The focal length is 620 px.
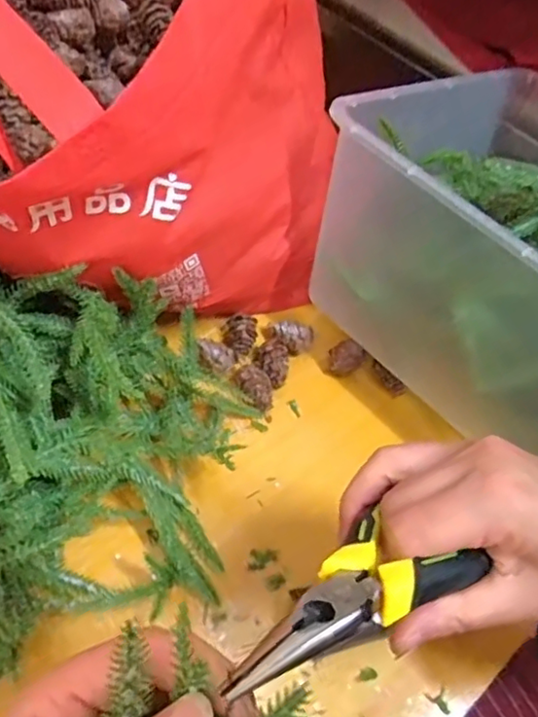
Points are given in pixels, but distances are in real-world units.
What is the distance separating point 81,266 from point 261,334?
0.176 meters

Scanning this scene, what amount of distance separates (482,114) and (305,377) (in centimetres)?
28.3

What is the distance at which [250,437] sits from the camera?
0.437m

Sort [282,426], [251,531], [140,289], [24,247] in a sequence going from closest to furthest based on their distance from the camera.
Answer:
[24,247], [140,289], [251,531], [282,426]

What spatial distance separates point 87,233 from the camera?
330 mm

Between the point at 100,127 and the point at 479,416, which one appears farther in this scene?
the point at 479,416

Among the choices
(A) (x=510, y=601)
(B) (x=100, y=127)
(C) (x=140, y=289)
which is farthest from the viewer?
(C) (x=140, y=289)

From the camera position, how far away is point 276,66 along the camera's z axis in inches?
15.08

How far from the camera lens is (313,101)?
0.428m

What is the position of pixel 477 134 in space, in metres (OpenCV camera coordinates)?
(0.186, -0.200, 0.552)

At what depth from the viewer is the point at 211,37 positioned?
311 millimetres

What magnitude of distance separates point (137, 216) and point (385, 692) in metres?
0.305

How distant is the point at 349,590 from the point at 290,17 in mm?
332

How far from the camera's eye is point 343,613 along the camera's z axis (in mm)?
198

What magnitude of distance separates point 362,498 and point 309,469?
159mm

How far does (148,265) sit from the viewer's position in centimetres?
35.6

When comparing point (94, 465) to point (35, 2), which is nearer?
point (94, 465)

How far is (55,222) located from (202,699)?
9.40 inches

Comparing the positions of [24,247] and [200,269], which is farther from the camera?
[200,269]

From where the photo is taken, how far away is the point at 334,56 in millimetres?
692

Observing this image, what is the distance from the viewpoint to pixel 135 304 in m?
0.372

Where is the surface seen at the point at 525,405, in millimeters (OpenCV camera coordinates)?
(157, 29, 378)

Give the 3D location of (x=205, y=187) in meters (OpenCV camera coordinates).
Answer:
(-0.036, -0.096, 0.348)
